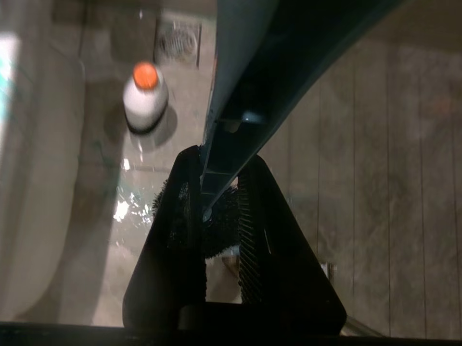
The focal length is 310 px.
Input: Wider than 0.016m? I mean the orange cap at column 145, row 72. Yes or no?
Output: yes
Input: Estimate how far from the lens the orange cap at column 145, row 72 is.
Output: approx. 40.2cm
